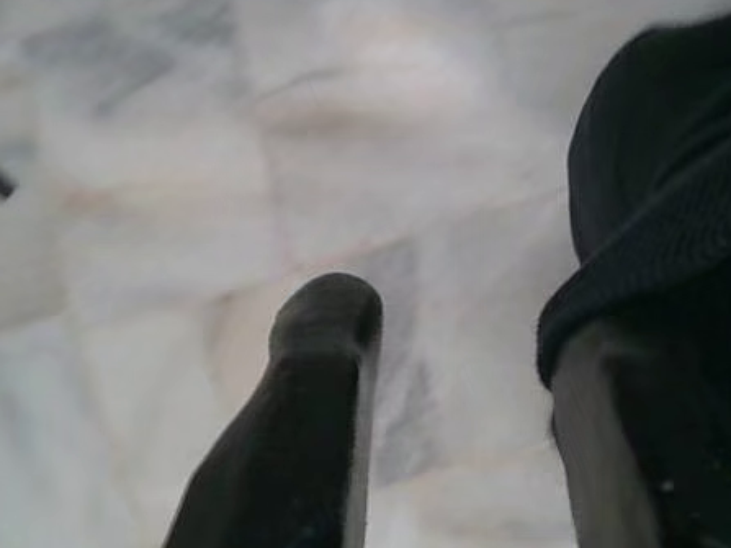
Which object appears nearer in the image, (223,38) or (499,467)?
(499,467)

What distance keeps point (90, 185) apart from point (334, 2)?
1.144 feet

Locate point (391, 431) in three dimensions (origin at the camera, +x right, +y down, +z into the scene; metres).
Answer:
(0.027, 0.161, 0.662)

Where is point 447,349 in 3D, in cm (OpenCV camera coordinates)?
(8.3, 7.7, 65.6)

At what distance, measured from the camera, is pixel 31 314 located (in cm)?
78.8

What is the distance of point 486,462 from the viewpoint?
63.8 centimetres

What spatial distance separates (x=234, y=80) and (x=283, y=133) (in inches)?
3.44

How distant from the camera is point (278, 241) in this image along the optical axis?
706 mm

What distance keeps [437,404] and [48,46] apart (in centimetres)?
62.7

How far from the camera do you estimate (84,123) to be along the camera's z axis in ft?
2.599

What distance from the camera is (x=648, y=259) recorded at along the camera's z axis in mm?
81

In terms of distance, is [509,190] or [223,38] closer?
[509,190]

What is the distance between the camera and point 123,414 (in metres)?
0.749

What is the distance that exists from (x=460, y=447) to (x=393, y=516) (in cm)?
9.9

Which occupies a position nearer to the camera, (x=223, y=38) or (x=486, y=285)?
(x=486, y=285)

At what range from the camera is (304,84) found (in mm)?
714

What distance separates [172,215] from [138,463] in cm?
28.0

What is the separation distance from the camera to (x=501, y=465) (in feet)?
2.082

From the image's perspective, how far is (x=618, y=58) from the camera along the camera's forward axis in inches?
7.62

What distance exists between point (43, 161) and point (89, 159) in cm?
6.1

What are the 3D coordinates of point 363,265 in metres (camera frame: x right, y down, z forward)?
(-0.001, -0.007, 0.682)
